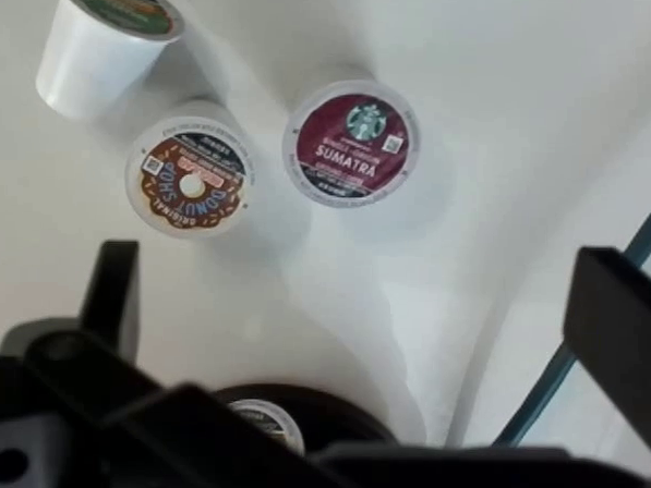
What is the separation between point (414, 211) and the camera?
36.0 cm

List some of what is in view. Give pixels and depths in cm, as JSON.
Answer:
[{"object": "Sumatra pod", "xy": [352, 144], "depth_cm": 29.7}, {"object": "tipped pod", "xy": [103, 48], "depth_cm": 26.8}, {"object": "donut-shop pod", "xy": [190, 179], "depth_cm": 29.5}]

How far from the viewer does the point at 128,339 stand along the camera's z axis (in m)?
0.132

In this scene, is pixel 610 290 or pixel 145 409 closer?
pixel 145 409

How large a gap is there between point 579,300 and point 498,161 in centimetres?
19.2

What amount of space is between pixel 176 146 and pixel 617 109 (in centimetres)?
18.2

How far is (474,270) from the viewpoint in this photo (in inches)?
14.84

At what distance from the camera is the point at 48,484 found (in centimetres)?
11.4

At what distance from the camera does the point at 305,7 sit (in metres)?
0.312

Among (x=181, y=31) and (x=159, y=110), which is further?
(x=159, y=110)

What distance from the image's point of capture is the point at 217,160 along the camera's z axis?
293 millimetres

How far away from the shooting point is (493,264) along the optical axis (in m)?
0.376

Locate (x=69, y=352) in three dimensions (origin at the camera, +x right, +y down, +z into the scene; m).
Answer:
(-0.036, 0.015, 0.110)

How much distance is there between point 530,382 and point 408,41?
0.598 feet

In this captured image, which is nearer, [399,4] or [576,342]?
[576,342]

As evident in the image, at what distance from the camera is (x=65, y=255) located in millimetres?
355

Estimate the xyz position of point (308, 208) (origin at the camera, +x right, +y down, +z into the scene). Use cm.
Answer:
(-0.8, -1.6, 35.5)

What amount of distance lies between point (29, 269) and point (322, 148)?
156 millimetres
